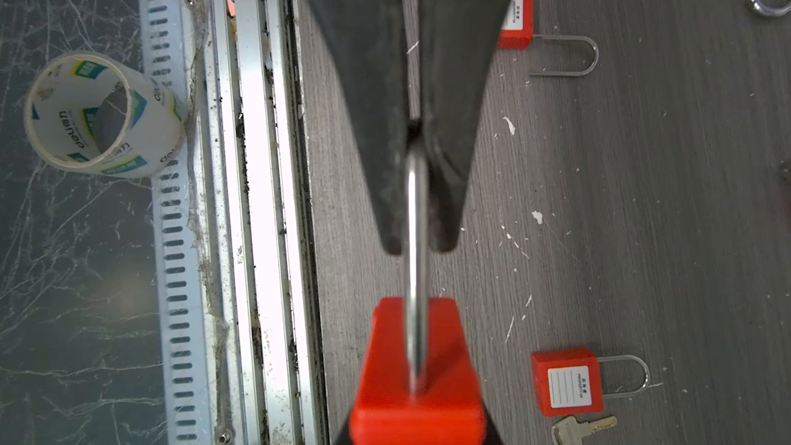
<question>When painting this scene from back to front, would the loose key at [582, 431] be painted before the steel shackle at [416, 276]?
Options: no | yes</question>
<answer>yes</answer>
<question>A mislabeled point sits on the steel shackle at [416, 276] although it was supposed to mark the loose key at [582, 431]. Is the mistake an offset to the left or right?
Options: left | right</question>
<answer>left</answer>
<question>Which side of the loose key at [582, 431], right or left from the camera's view, can a gripper come in from sideways with no risk of bumping the steel shackle at [416, 276]?
Options: left | right</question>
<answer>right</answer>
<question>If the two objects were actually the same size, which would look smaller in the image, the loose key at [582, 431] or the steel shackle at [416, 276]?
Options: the steel shackle | the loose key</question>
<answer>the loose key</answer>
